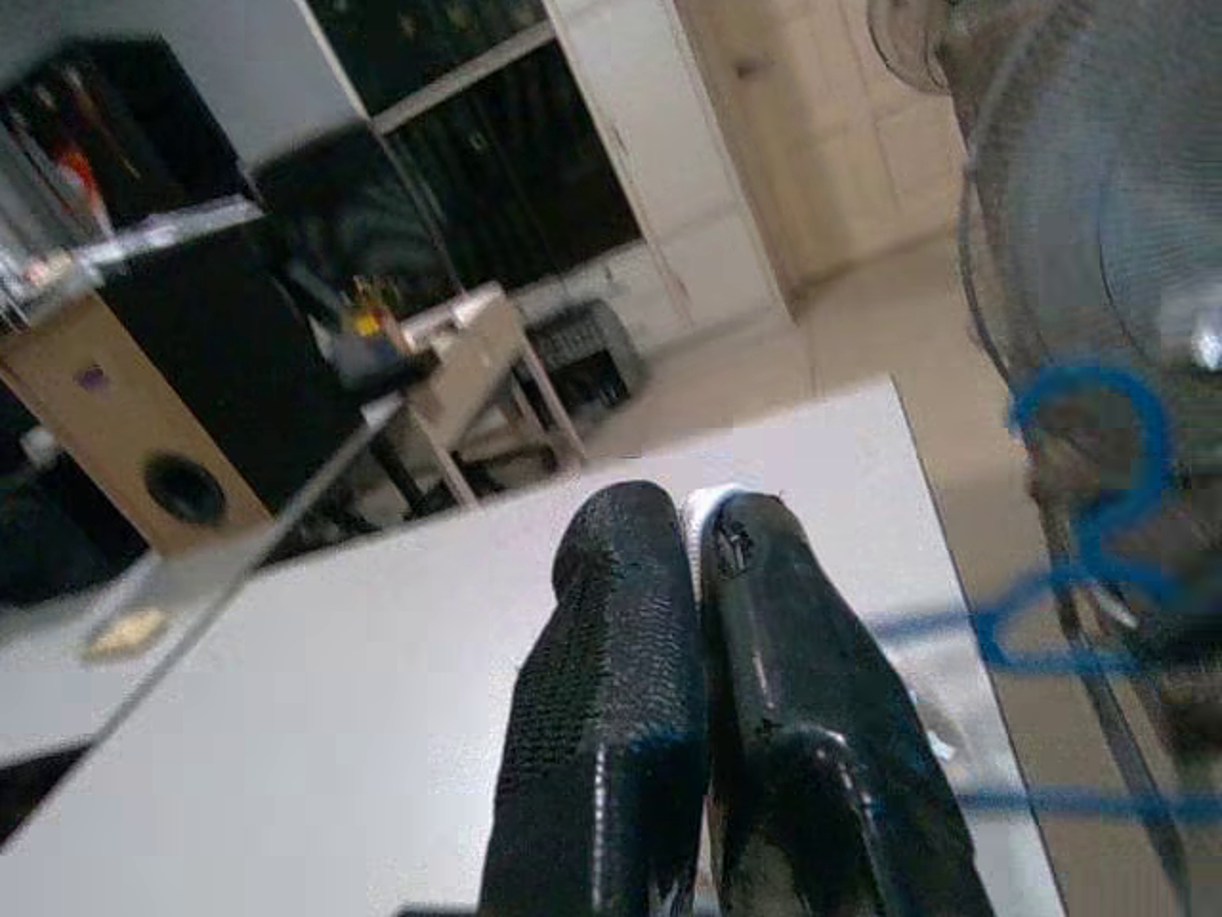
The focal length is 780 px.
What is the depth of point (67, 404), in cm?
95.3
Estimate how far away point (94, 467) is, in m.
1.001
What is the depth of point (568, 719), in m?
0.060
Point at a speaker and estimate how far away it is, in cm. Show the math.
Position in the image: (184, 383)
Opposite edges: (112, 265), (249, 525)
Span in the image = sqrt((249 - 112)**2 + (525 - 265)**2) = 294 px
Actual span ~ 34.1 cm
Depth = focal length * actual span / span in the image = 780 * 34.1 / 294 = 90.5 cm
